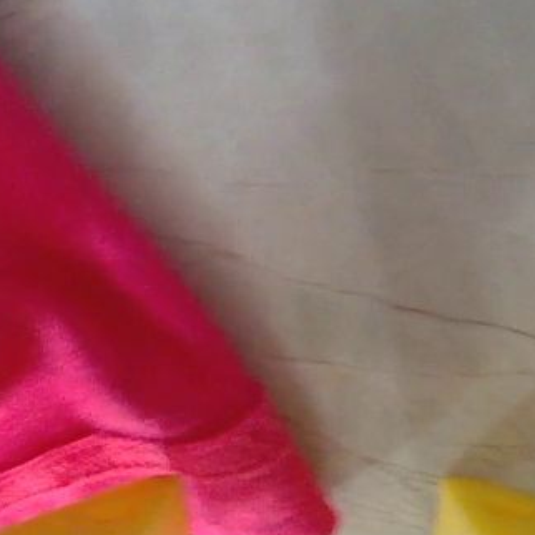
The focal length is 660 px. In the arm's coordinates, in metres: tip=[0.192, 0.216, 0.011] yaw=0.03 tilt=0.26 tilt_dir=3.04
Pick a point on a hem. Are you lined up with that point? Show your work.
Hem: pixel (256, 484)
Going straight down, the gripper lands at: (306, 507)
Error right in the image ≈ -0.006 m
Error up in the image ≈ 0.008 m
Image right, in the arm's axes = (cos(yaw), sin(yaw)) = (cos(0.03), sin(0.03)) = (1.000, 0.030)
Image up, in the arm's axes = (-sin(yaw), cos(yaw)) = (-0.030, 1.000)
Move = error right · image right + error up · image up = -0.006 · (1.000, 0.030) + 0.008 · (-0.030, 1.000) = (-0.006, 0.008) m
Goal = tip + move = (0.192, 0.216) + (-0.006, 0.008) = (0.186, 0.224) m
Length of the move = √((-0.006)² + 0.008²) = 0.010 m
Lined up (within 0.02 m)? 0.010 < 0.02, so yes
